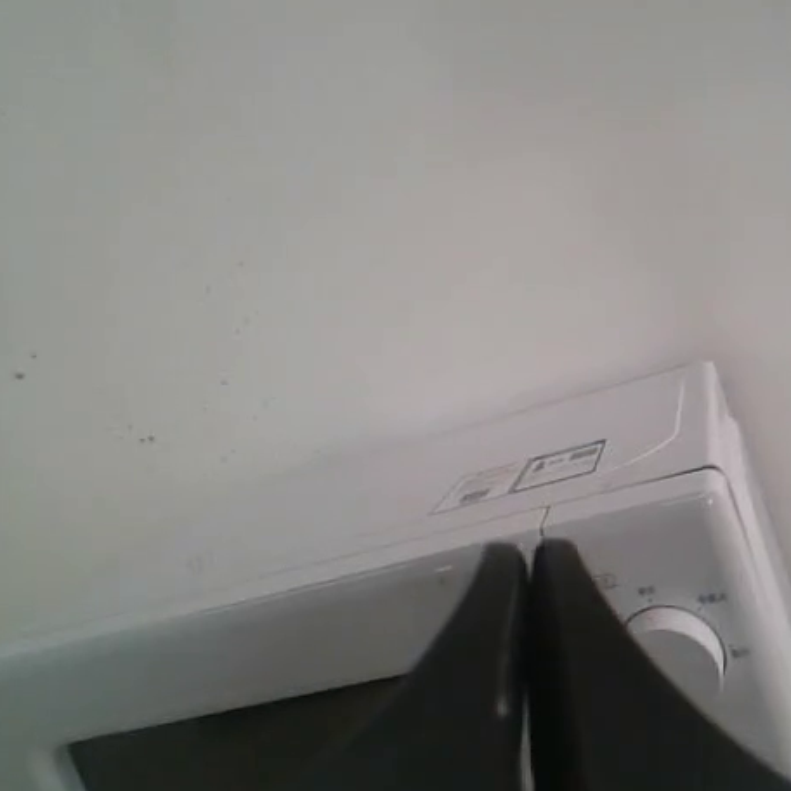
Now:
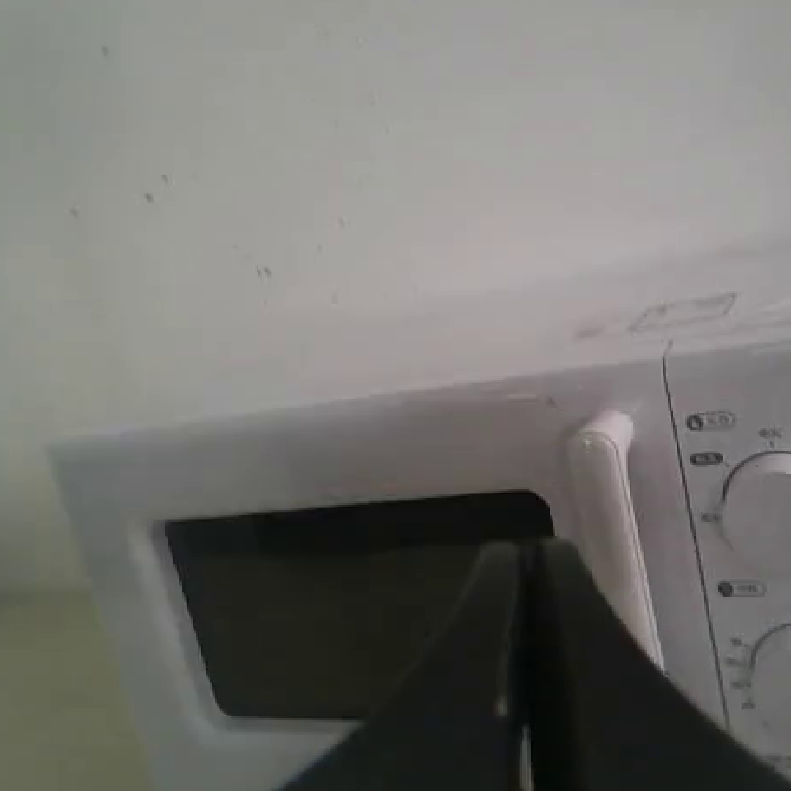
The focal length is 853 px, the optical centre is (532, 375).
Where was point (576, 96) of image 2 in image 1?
[444, 252]
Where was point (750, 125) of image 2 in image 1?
[605, 266]
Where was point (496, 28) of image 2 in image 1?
[361, 197]
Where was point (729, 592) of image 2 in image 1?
hidden
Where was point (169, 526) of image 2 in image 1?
[73, 747]
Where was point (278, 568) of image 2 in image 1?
[189, 775]
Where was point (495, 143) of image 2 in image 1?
[372, 300]
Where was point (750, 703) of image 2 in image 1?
out of view
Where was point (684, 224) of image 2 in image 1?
[559, 358]
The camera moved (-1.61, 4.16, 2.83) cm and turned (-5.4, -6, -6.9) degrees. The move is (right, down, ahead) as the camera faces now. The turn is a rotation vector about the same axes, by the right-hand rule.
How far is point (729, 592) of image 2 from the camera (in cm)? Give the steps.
In image 1: hidden, so can't triangulate
Depth ≈ 36.4 cm
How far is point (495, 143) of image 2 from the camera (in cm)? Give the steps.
In image 1: (372, 300)
Lens distortion: small
Corrected for the turn = (372, 300) rotated by (5.4, 6, 6.9) degrees = (476, 206)
Disparity in y = 206 - 143 = 63 px
Pixels from centre = 206 - 375 = -169 px
Depth = (focal length * move down - pixels from centre * move ahead) / disparity = (853 * 4.16 - (-169) * 2.83) / 63 = (3548.48 - (-478.27)) / 63 = 4026.75 / 63 = 63.9 cm
